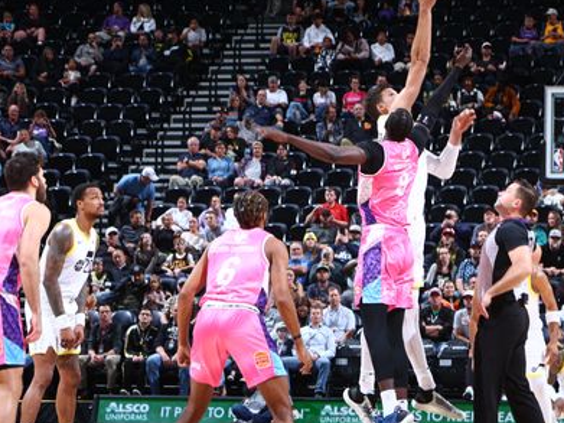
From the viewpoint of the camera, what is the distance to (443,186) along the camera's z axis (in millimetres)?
21131

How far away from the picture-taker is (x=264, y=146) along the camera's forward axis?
76.6 ft

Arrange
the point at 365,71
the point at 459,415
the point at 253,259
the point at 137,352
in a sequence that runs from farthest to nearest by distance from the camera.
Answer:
the point at 365,71
the point at 137,352
the point at 459,415
the point at 253,259

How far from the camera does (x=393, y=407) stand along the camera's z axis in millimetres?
9672

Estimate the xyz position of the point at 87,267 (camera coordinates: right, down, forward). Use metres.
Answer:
(-1.42, 0.41, 11.34)

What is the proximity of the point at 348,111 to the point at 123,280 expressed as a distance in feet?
15.5

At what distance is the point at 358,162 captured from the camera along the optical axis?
31.0 feet

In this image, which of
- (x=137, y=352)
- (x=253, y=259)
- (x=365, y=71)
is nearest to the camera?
(x=253, y=259)

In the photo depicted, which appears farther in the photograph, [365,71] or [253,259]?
[365,71]

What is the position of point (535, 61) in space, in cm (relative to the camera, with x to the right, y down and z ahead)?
(395, -234, 2362)

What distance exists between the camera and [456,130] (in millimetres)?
10197

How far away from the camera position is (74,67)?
2567cm

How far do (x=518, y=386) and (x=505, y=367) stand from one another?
0.14 m

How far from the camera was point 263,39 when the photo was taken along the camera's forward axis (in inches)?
1082

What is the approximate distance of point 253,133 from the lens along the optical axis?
76.9 feet

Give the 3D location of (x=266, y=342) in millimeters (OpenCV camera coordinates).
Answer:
(-87, 729, 8526)

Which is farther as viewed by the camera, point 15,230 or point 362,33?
point 362,33

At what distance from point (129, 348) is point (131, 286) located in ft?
3.47

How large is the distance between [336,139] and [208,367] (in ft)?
46.0

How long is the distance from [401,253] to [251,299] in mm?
1798

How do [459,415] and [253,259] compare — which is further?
[459,415]

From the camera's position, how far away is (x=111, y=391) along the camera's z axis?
18.9 m

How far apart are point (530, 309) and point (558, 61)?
11065 millimetres
